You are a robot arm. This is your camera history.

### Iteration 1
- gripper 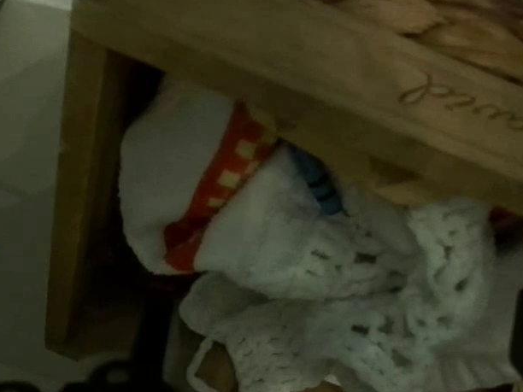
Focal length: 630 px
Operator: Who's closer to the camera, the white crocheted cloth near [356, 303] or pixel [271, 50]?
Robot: pixel [271, 50]
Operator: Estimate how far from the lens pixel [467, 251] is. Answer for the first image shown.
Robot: around 7.8 in

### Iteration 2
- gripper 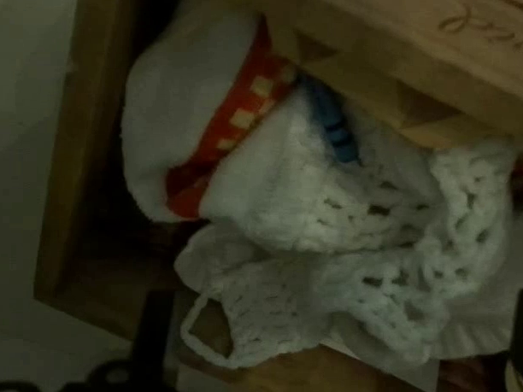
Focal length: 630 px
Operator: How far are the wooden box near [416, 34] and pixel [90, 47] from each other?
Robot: around 3.4 in

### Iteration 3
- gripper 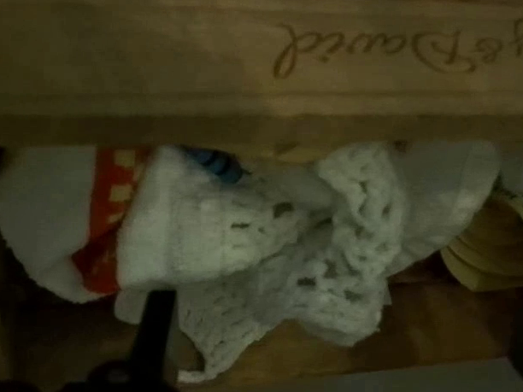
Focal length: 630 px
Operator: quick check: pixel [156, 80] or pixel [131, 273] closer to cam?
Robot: pixel [156, 80]
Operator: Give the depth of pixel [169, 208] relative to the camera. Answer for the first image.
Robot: around 9.3 in
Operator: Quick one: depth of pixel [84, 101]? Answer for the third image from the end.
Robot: around 6.9 in
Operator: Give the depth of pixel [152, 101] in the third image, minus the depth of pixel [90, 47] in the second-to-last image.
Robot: -1.3 in
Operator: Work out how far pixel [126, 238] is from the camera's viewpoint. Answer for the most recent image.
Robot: around 8.3 in
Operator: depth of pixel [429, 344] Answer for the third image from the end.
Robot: around 8.1 in
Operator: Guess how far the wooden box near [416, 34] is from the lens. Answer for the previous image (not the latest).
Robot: around 6.1 in
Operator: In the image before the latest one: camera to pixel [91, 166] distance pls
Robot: around 9.1 in
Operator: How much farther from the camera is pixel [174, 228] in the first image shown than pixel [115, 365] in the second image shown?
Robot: 5.7 in
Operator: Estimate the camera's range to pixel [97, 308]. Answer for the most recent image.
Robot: around 11.7 in
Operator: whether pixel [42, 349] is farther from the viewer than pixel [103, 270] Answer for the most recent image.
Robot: yes
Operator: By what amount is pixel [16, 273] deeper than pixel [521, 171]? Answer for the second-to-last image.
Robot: around 10.2 in
